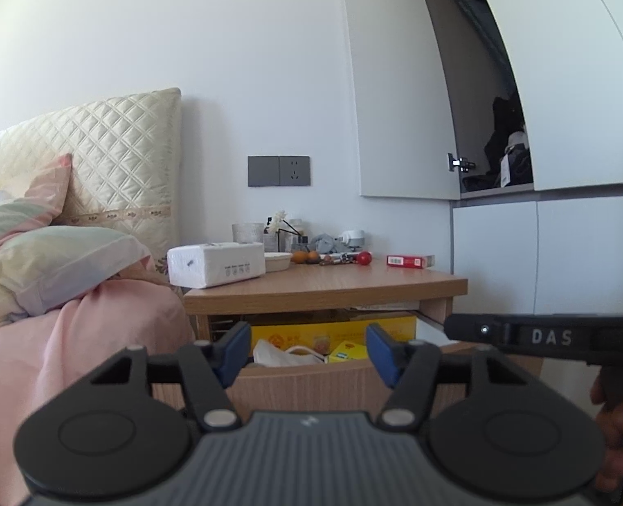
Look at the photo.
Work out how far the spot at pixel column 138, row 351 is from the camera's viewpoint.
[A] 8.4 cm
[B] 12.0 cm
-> [A]
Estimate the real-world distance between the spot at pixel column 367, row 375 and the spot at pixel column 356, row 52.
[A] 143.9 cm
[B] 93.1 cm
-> [B]
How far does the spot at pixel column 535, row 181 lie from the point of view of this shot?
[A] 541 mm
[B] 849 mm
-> [A]
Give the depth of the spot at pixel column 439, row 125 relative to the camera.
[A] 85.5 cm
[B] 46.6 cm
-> [A]
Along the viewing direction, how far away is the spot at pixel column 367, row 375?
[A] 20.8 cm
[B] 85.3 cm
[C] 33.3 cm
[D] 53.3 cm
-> [A]
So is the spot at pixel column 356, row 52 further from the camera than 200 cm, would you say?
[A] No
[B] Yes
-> [A]
